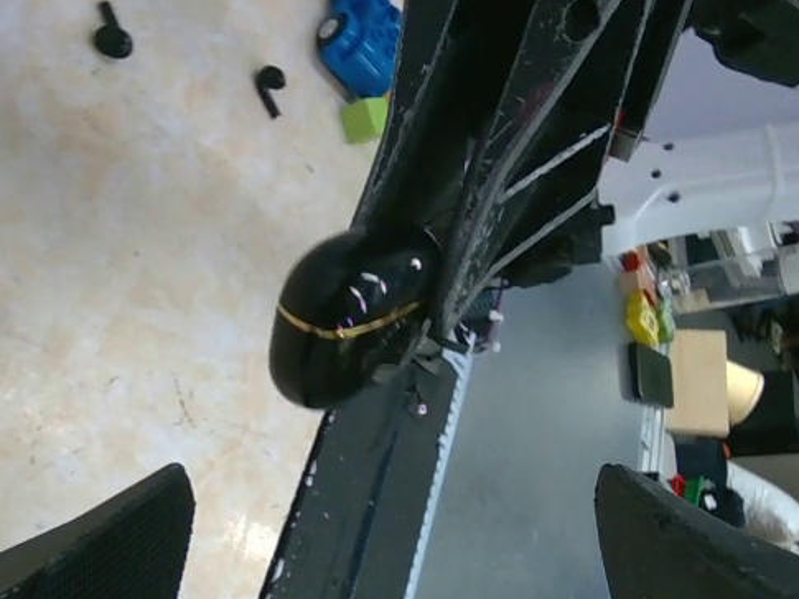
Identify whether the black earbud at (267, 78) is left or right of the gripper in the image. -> left
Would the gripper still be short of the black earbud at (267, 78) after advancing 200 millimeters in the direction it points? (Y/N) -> Y
